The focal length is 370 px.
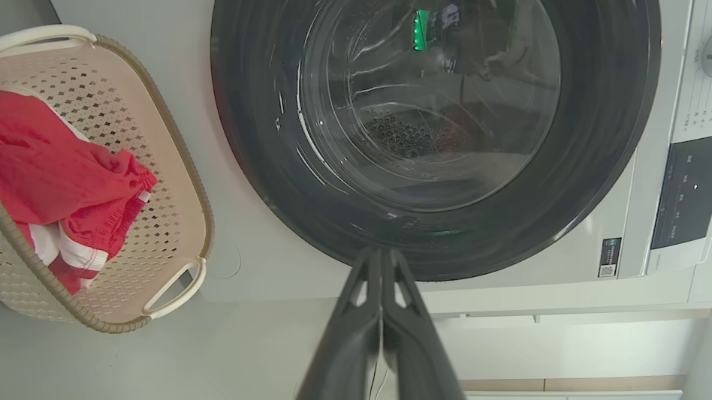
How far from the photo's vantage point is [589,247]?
1.380ft

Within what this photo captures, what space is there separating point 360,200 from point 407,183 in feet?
0.228

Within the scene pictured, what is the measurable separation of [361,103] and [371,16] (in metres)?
0.099

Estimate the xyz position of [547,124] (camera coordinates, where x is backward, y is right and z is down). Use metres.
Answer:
(-0.402, 0.215, -0.084)

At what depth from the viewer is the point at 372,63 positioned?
44.3 cm

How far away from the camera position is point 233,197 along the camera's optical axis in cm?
52.7

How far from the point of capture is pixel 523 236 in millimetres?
420

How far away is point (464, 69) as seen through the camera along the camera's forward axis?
0.423 meters

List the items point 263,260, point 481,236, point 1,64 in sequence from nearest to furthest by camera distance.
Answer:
point 1,64, point 481,236, point 263,260

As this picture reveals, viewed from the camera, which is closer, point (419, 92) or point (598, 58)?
point (598, 58)

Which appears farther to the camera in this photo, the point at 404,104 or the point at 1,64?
the point at 404,104

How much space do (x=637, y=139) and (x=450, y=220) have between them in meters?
0.213

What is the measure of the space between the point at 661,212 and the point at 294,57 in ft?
1.456

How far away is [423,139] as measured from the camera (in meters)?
0.466

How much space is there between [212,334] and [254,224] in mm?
303

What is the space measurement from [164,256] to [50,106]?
0.207 meters

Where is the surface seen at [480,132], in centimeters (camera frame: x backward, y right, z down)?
(-44.0, 15.1, -8.0)

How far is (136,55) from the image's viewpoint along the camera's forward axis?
45.4 cm

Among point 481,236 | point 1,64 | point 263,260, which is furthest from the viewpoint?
point 263,260

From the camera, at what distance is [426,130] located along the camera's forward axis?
0.461 m

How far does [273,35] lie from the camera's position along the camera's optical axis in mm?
394

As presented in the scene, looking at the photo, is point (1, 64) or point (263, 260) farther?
point (263, 260)

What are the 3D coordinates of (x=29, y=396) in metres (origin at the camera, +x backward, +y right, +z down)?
(-0.402, -0.342, 0.206)
